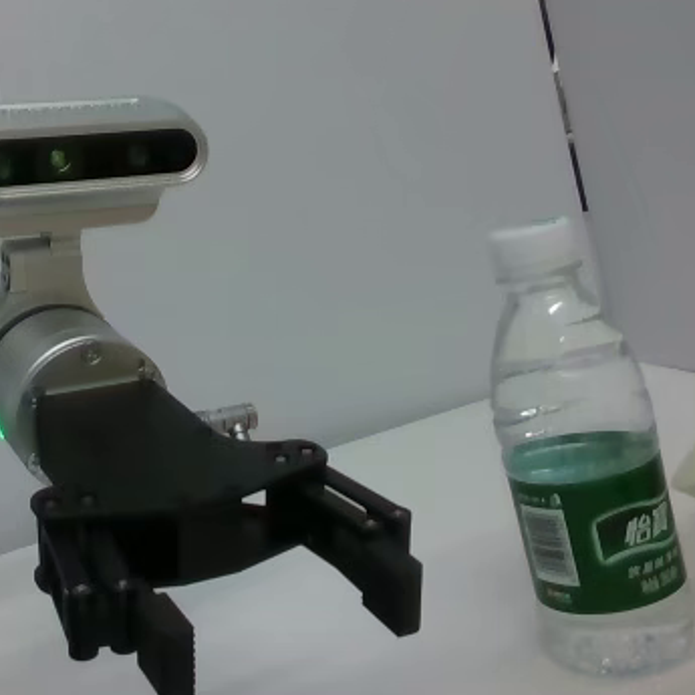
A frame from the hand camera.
From one end to the other, the bottle at (591, 466) is roughly 18 centimetres.
The bottle at (591, 466) has a width of 6 centimetres.
The bottle at (591, 466) appears at a camera distance of 47 centimetres.
